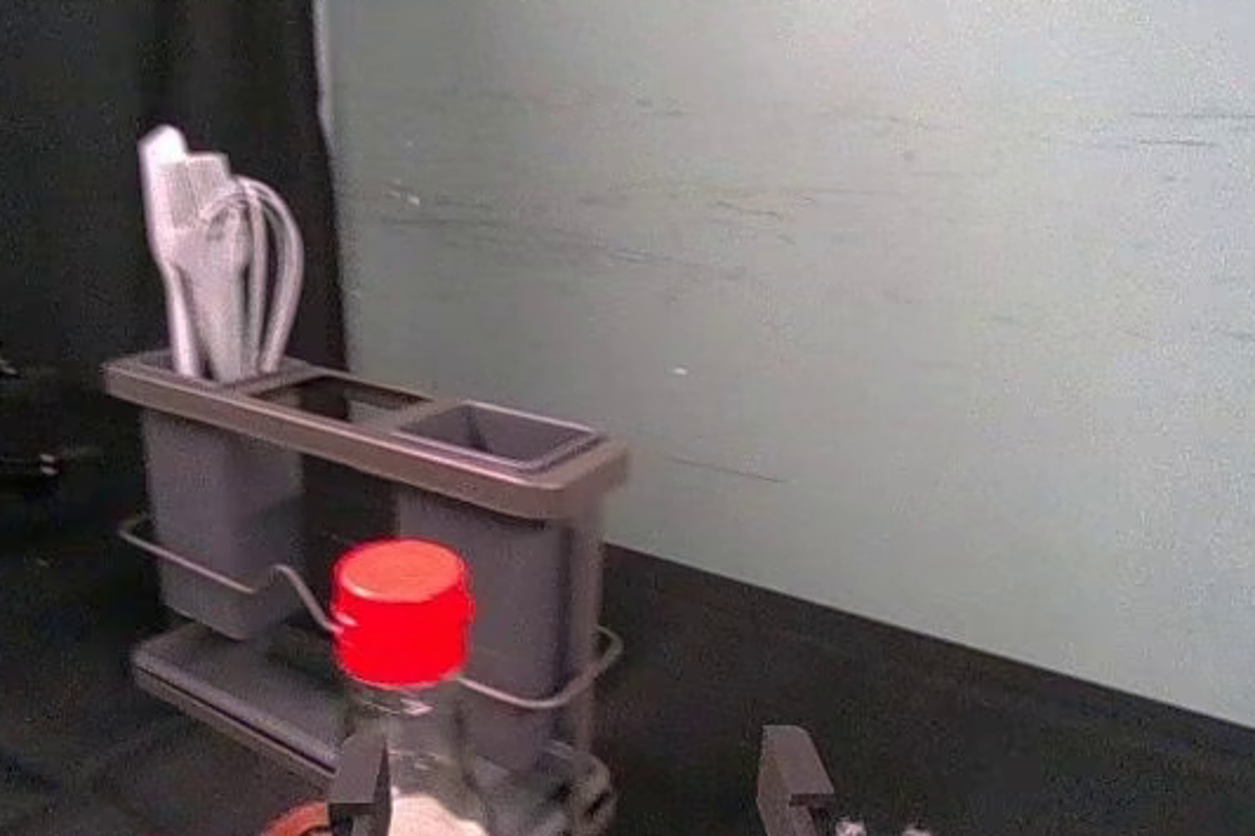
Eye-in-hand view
Grasp planning: width of the red cap at x=401, y=606? Roughly is fine.
Answer: 3 centimeters
camera to the red cap at x=401, y=606 distance pls
(1) 20 centimeters
(2) 41 centimeters
Answer: 1
